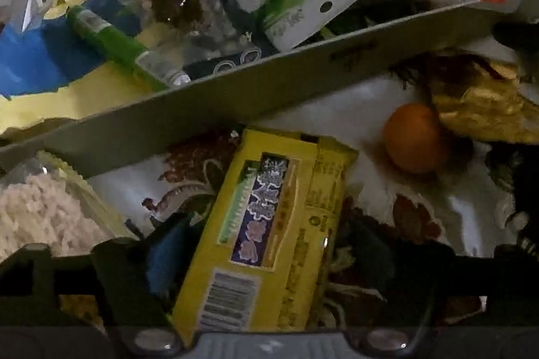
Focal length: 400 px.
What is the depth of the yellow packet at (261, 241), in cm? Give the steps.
Physical size ≈ 4.8 cm
Edges: (207, 221), (324, 266)
Size in the image = sqrt((324 - 207)^2 + (266 - 221)^2) = 125 px
Distance from the camera = focal length * physical size / size in the image = 400 * 4.8 / 125 = 15.4 cm
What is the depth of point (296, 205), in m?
0.15
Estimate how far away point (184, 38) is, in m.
0.21
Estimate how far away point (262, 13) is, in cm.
22.5
